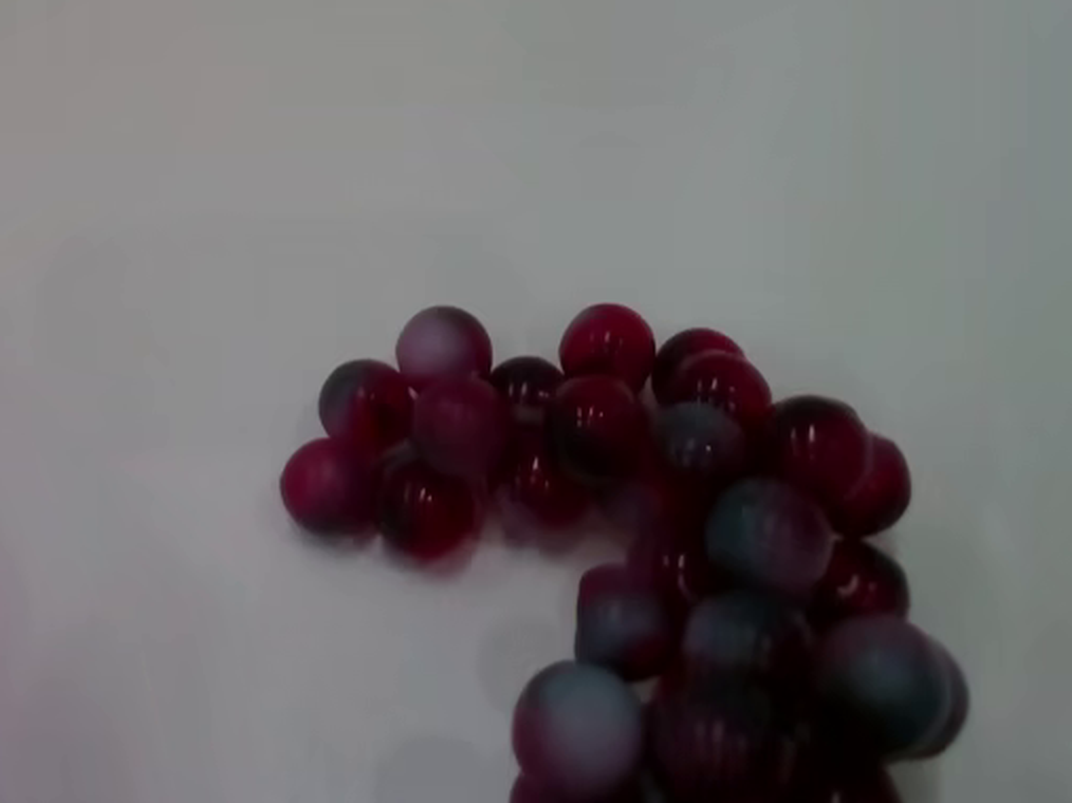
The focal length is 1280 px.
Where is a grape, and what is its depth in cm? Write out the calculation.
Position in the image: (442, 343)
Edges: (396, 353), (487, 335)
Apparent size = √((487 − 396)² + (353 − 335)²) = 93 px
Physical size ≈ 1.8 cm
Distance from the camera = focal length × physical size ÷ apparent size = 1280 × 1.8 ÷ 93 = 24.8 cm
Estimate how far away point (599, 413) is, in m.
0.216
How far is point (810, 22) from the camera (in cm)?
33.1
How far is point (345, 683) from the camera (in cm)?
22.8
